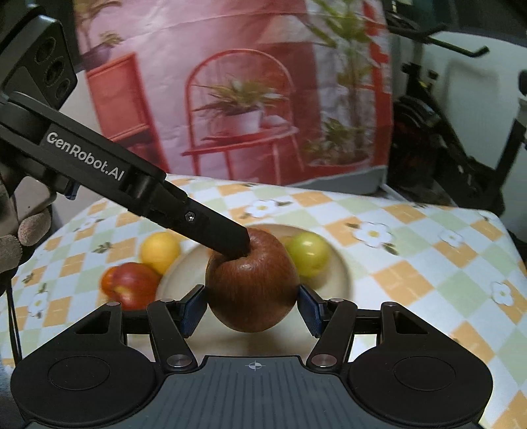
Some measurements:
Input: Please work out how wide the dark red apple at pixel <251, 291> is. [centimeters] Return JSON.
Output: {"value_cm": 5.0}
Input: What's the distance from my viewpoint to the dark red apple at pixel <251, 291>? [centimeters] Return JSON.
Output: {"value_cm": 11.6}
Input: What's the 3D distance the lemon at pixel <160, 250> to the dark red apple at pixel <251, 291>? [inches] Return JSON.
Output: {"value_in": 7.4}
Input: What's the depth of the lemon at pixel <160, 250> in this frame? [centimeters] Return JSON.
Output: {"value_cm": 27.1}
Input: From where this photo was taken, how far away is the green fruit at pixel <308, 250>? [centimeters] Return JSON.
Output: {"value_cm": 23.3}
